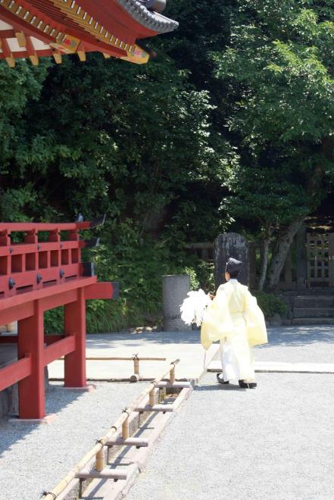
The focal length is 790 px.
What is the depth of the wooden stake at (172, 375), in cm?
914.1
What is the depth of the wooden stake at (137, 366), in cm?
961.7
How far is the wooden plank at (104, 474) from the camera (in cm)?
533.6
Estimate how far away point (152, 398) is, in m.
7.953
